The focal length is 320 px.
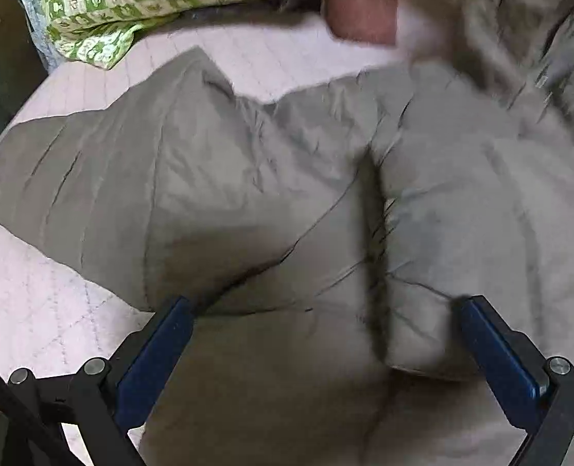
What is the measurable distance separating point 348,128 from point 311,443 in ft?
0.625

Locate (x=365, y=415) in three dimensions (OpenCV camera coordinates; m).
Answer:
(0.029, 0.076, 0.112)

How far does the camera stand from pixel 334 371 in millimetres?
123

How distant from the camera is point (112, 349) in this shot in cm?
16.7

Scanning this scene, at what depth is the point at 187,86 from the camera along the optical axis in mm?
181

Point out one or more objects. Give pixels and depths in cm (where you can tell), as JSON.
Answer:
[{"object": "grey quilted jacket", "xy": [484, 197], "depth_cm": 11.4}, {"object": "pink quilted bed", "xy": [11, 315]}]

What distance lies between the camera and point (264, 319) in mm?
142

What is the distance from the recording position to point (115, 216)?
17.2 centimetres

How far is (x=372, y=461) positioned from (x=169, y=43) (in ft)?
1.540

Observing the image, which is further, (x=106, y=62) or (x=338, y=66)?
(x=106, y=62)

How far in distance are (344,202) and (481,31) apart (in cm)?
18.8

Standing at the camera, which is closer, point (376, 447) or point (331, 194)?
point (376, 447)

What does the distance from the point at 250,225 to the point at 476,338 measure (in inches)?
4.55

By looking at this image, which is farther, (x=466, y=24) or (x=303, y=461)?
(x=466, y=24)

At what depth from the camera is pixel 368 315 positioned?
0.447ft

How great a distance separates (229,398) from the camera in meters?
0.122

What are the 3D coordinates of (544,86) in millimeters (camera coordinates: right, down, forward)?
(253, -143, 213)

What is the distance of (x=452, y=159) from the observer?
4.91 inches
